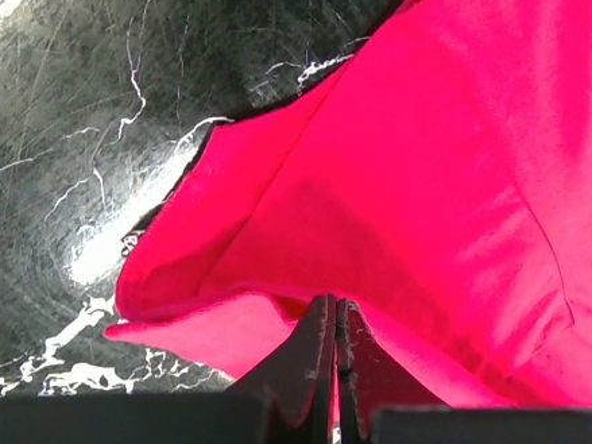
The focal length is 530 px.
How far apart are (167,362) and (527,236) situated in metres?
0.196

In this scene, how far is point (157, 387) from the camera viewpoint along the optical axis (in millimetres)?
267

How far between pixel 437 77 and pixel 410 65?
1.4 cm

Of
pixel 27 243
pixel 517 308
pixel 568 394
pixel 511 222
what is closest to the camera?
pixel 27 243

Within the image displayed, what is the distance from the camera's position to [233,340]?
0.229 meters

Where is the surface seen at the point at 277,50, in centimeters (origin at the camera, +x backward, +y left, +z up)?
(-20.8, 0.7, 6.6)

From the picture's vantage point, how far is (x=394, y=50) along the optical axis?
0.213 meters

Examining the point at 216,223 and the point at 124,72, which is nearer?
the point at 124,72

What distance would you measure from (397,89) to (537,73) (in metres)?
0.065

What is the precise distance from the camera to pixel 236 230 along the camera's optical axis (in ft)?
0.768

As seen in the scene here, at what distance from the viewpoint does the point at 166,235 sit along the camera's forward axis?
22.8 centimetres

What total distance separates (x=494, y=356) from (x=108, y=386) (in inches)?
8.34

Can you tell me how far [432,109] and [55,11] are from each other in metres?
0.149

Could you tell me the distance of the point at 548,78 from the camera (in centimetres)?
22.8

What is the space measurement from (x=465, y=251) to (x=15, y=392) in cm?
22.7

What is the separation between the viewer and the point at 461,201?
252 millimetres

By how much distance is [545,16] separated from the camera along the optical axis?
0.216m

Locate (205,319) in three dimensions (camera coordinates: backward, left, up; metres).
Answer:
(-0.218, 0.037, -0.040)

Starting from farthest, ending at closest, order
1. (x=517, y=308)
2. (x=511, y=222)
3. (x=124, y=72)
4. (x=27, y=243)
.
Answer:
(x=517, y=308) → (x=511, y=222) → (x=27, y=243) → (x=124, y=72)

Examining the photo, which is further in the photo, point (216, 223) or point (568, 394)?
point (568, 394)

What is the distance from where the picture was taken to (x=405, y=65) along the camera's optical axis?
217 millimetres

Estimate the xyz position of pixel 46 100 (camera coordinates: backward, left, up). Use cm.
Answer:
(-20.1, 9.0, 4.4)

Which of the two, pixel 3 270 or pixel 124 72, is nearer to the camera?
pixel 124 72
